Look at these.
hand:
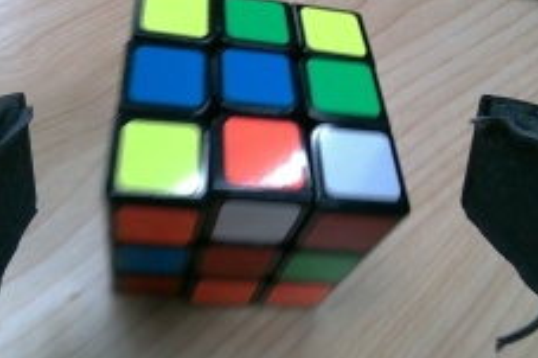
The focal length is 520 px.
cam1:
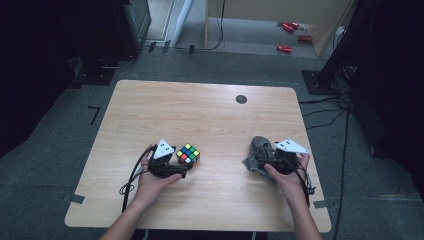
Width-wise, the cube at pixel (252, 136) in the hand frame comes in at 5.1 centimetres.
